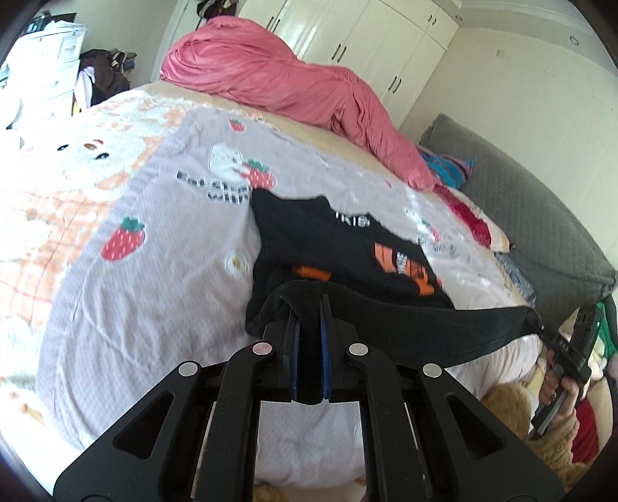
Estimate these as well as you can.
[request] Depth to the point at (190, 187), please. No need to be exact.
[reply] 33 centimetres
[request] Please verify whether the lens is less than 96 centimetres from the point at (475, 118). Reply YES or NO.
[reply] NO
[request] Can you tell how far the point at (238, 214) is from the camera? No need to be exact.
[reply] 34 centimetres
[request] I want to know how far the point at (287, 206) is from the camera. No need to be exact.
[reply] 38 centimetres
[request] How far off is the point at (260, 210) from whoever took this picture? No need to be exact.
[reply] 35 centimetres
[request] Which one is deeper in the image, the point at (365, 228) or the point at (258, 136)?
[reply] The point at (258, 136)
